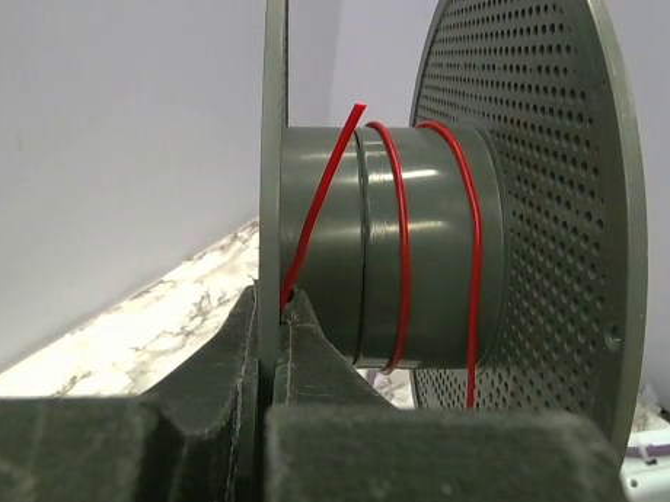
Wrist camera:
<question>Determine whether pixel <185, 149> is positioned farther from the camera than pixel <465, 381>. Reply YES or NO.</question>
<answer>YES.</answer>
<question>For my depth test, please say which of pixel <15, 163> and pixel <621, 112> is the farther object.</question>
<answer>Pixel <15, 163>.</answer>
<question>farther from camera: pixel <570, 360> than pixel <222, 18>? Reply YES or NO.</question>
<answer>NO.</answer>
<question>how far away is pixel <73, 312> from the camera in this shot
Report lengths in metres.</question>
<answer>0.828 m.</answer>
